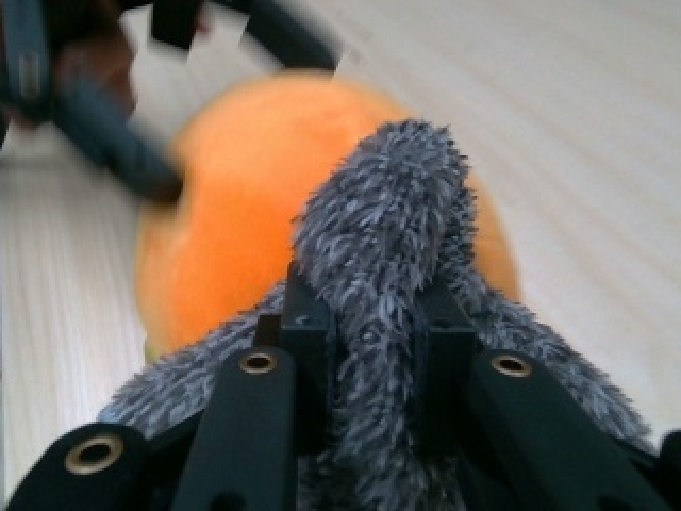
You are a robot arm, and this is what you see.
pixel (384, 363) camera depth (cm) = 7.6
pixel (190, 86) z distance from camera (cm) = 33.5
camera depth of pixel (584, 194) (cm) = 25.5
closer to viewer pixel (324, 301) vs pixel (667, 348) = pixel (324, 301)
